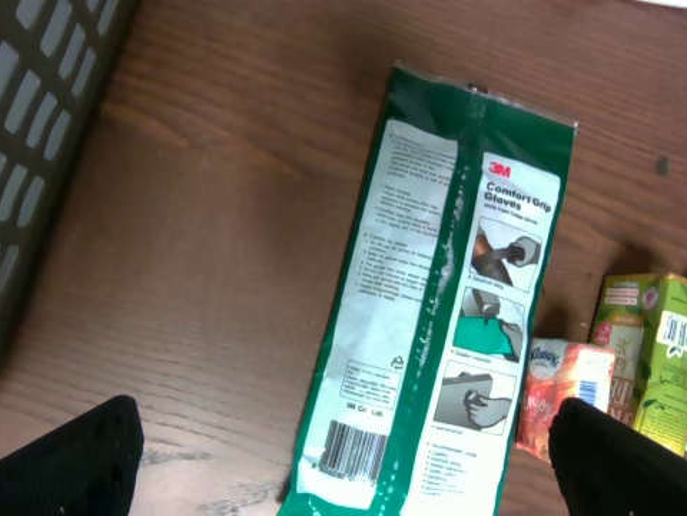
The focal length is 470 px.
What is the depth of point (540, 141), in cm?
32.9
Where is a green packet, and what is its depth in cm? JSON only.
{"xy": [407, 423], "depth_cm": 28.4}
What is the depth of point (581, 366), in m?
0.269
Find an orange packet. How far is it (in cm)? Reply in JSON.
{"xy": [570, 367], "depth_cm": 27.2}
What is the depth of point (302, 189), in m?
0.305
